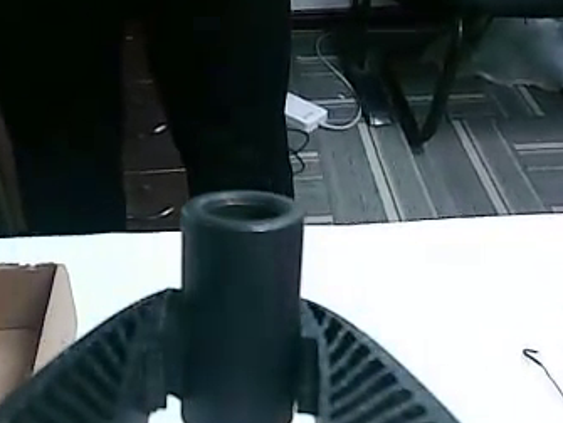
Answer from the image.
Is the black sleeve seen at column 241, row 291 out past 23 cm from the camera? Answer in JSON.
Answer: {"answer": false}
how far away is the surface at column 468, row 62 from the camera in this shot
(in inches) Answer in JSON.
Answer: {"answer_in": 73.1}
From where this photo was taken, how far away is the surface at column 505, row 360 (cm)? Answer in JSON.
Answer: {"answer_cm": 42.4}
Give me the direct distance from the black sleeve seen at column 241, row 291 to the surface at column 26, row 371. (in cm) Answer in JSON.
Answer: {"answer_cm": 32.4}
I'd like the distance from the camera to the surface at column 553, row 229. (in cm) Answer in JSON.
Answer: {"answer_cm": 50.3}
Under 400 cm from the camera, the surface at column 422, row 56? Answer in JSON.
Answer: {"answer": true}
